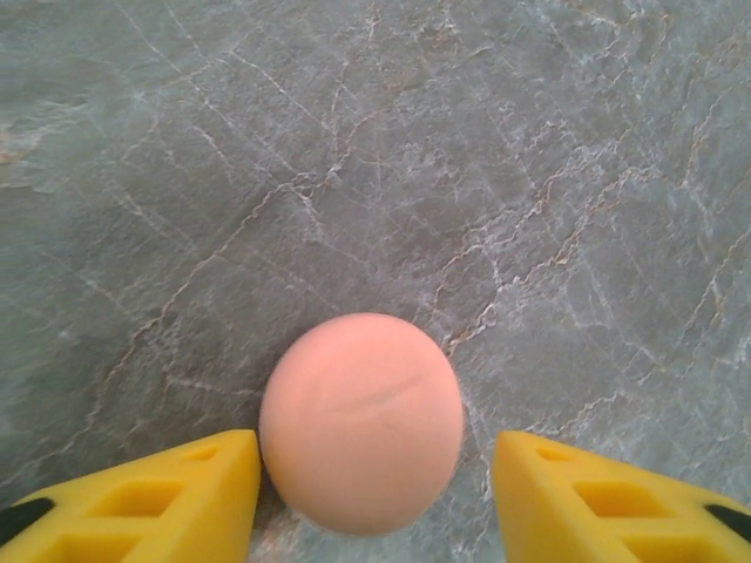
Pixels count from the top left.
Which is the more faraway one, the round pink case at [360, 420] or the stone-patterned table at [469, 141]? I'd go with the stone-patterned table.
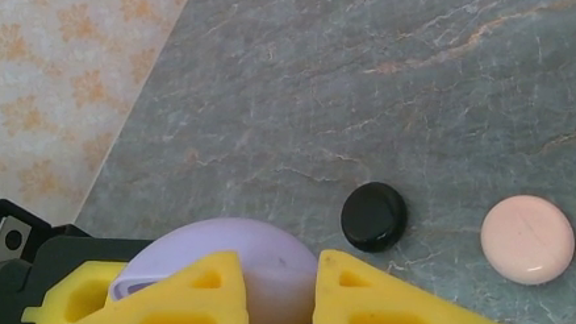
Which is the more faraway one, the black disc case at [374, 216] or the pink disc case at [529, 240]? I'd go with the black disc case.
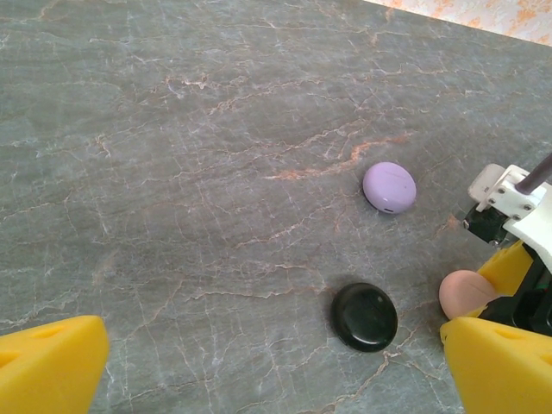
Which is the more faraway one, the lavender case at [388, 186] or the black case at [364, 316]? I'd go with the lavender case.
